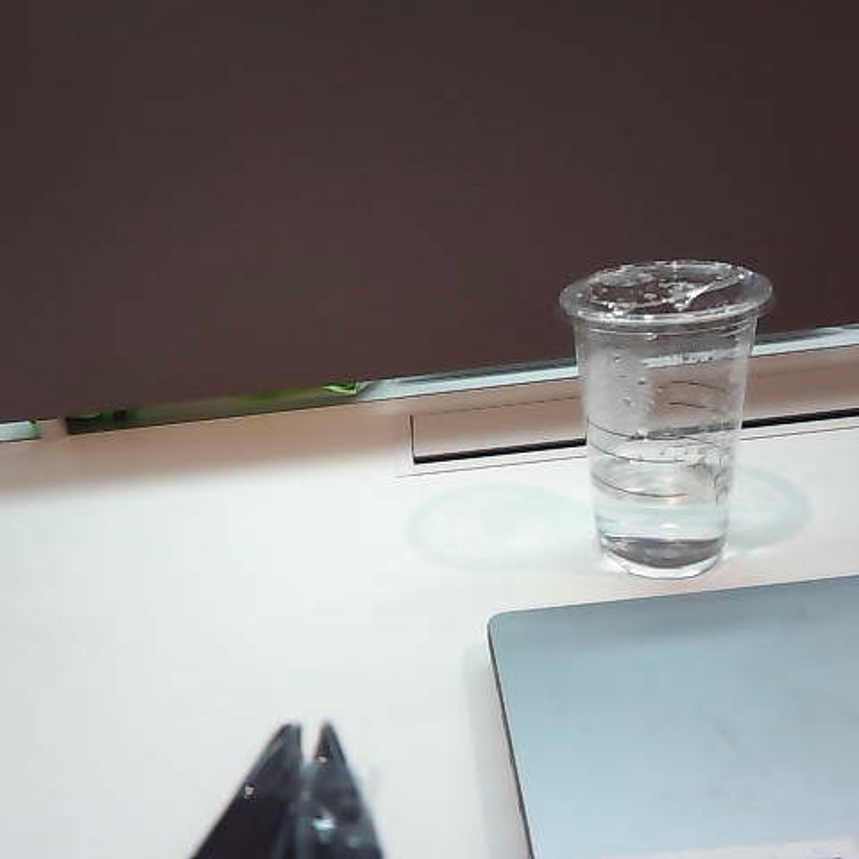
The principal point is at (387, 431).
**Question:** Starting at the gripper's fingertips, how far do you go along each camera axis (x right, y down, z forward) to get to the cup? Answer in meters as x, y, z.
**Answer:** 0.131, -0.082, 0.261

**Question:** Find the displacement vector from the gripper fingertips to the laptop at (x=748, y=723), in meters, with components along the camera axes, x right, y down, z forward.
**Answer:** 0.140, 0.068, 0.202

